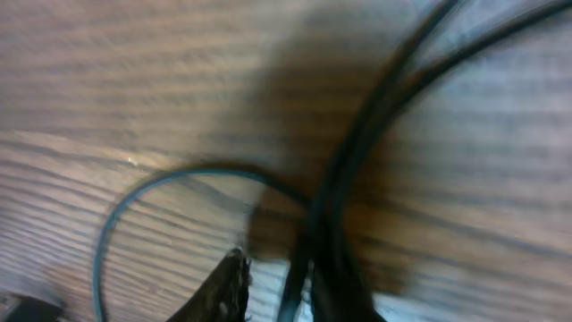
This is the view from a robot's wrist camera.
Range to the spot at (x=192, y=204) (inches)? About 4.2 inches
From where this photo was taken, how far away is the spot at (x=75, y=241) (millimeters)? About 128 millimeters
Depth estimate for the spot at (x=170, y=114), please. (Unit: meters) About 0.102 meters
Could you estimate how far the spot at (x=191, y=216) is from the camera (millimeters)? About 108 millimeters
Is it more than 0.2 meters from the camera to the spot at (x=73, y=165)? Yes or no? No
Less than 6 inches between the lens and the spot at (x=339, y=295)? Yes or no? Yes
